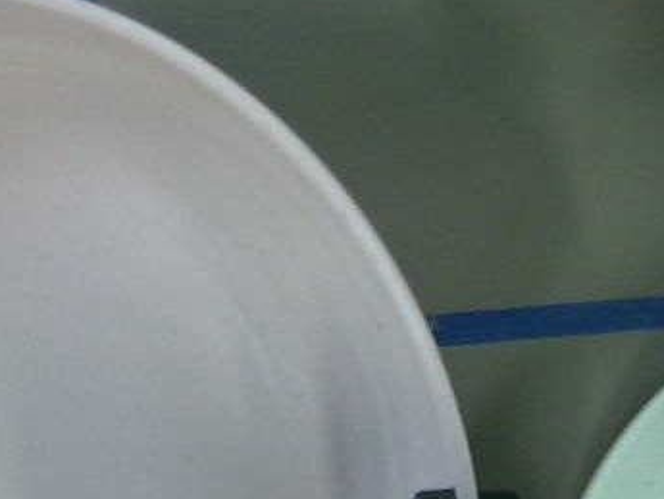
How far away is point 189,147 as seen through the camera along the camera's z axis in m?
0.179

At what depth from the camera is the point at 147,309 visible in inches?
7.78

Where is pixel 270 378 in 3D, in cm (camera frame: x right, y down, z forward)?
(-1.3, 2.8, 19.3)

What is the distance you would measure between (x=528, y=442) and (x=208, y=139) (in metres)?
0.148

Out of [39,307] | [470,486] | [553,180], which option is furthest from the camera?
[553,180]

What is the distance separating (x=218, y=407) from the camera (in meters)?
0.198

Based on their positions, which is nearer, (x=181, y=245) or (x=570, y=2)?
(x=181, y=245)

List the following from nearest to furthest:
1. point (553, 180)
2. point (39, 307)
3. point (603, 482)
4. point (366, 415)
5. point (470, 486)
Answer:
point (470, 486)
point (366, 415)
point (39, 307)
point (603, 482)
point (553, 180)

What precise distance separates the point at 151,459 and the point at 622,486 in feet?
0.426

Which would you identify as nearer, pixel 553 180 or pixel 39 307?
pixel 39 307

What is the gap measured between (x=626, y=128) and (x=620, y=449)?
0.093m

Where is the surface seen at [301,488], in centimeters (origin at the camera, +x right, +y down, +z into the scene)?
(-0.6, 5.1, 19.3)

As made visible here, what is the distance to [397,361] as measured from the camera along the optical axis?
169 millimetres

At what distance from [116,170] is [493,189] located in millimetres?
120

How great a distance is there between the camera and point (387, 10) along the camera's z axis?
264mm

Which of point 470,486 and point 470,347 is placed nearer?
point 470,486

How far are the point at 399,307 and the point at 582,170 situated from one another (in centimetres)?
12.3

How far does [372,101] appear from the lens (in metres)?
0.266

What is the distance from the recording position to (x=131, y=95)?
0.579 feet

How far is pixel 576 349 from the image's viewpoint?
265 mm

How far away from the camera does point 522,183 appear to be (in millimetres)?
264

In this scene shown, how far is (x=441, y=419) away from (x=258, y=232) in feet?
0.172

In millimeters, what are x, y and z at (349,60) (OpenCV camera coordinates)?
(5, -56, 266)
